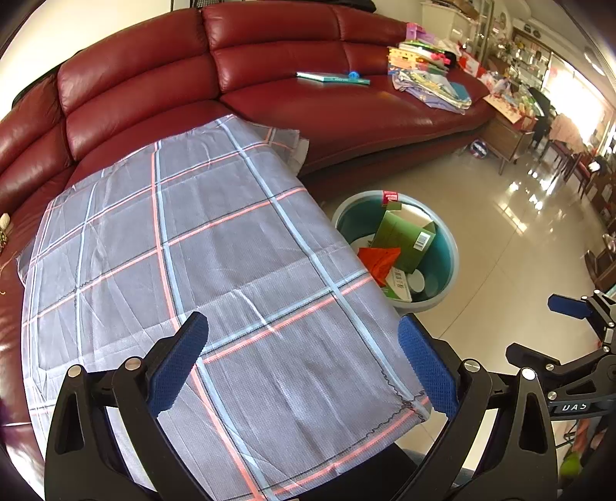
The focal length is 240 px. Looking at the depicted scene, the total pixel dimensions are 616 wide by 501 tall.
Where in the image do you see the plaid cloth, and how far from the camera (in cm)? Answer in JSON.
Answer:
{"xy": [193, 251], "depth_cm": 27.7}

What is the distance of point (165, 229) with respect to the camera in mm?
297

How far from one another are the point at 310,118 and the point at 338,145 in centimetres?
12.2

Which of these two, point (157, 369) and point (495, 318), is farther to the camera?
point (495, 318)

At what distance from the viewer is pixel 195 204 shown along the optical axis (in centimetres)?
32.3

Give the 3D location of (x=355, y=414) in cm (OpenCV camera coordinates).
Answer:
(5.0, 15.3, 17.7)

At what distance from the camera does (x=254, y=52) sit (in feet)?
2.548

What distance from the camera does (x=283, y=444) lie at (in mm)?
161

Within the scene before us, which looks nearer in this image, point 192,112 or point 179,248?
point 179,248

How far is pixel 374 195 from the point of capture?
0.420m

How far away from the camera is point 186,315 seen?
23.0 centimetres

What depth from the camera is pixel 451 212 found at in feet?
3.337

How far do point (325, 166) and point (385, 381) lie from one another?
24.27 inches

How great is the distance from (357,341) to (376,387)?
5.2cm

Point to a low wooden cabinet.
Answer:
(508, 131)

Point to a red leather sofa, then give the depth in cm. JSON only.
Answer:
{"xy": [269, 58], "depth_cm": 81.4}

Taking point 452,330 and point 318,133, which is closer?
point 318,133

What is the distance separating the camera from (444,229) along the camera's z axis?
1.241 feet

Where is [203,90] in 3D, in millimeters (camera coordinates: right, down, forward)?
(-411, -673, 768)

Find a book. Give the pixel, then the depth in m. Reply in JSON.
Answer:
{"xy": [333, 78], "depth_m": 0.799}

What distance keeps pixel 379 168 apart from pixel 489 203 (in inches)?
35.00
